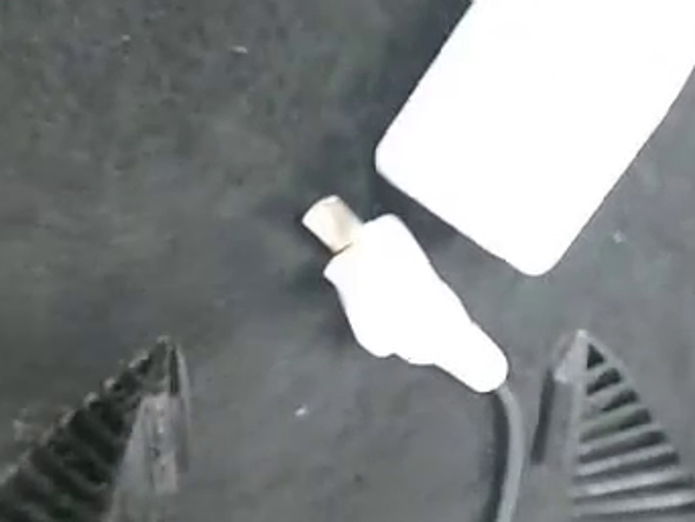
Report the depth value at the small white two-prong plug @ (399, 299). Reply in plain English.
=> About 6.2 inches.
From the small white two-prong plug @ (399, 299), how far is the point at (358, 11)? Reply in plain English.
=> About 1.9 inches, straight-line.
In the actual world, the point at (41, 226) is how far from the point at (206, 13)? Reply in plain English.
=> I get 1.6 inches.
